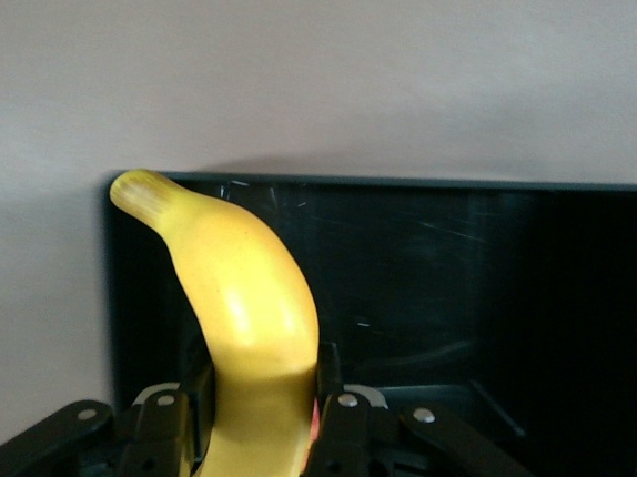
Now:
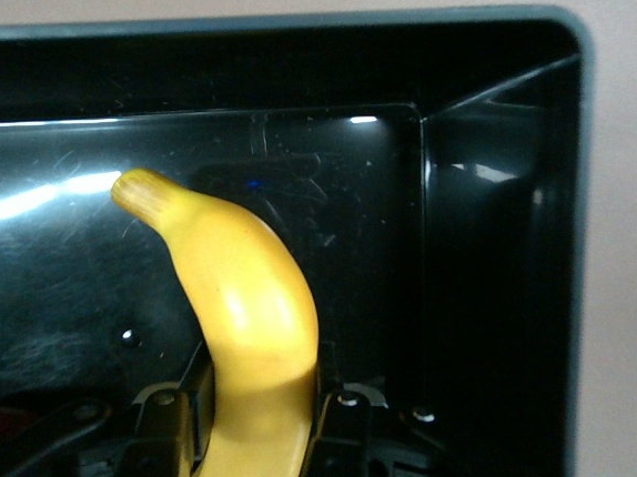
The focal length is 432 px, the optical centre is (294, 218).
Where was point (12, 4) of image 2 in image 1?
[323, 110]
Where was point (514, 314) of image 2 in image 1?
[622, 324]
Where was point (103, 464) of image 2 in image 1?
on the gripper
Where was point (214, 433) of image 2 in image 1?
moved
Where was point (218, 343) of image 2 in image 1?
moved
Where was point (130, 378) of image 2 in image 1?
[358, 346]
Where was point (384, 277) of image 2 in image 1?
[520, 293]
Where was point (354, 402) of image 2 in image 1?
on the gripper
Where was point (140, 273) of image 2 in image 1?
[375, 281]
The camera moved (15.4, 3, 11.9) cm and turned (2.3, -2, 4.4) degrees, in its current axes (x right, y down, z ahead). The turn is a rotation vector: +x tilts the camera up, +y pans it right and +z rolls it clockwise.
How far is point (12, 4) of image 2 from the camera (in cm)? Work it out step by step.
In image 1: (323, 110)
Lens distortion: small
Without the rotation = (323, 110) rotated by (-2.3, 2, -4.4) degrees = (330, 126)
Disparity in x = 330 - 12 = 318 px
Pixels from centre = 330 - 294 = 36 px
Depth = (focal length · move right - pixels from centre · move ahead) / disparity = (432 · 15.4 - 36 · 11.9) / 318 = (6652.8 - 428.4) / 318 = 6224.4 / 318 = 19.6 cm
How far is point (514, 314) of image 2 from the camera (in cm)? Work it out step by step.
In image 1: (622, 324)
Lens distortion: small
Without the rotation = (622, 324) rotated by (-2.3, 2, -4.4) degrees = (658, 319)
Disparity in x = 658 - 514 = 144 px
Pixels from centre = 658 - 294 = 364 px
Depth = (focal length · move right - pixels from centre · move ahead) / disparity = (432 · 15.4 - 364 · 11.9) / 144 = (6652.8 - 4331.6) / 144 = 2321.2 / 144 = 16.1 cm
